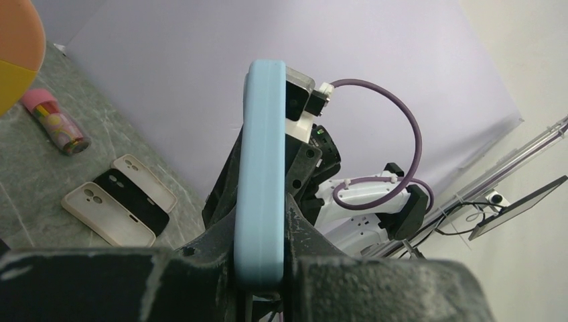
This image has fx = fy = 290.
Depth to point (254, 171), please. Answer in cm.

~7.4 centimetres

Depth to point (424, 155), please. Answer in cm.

~85.5 centimetres

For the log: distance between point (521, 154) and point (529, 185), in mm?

~166 millimetres

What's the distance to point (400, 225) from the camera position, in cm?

~51.2 centimetres

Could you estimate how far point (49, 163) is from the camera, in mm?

~459 millimetres

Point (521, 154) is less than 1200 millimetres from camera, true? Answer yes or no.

yes

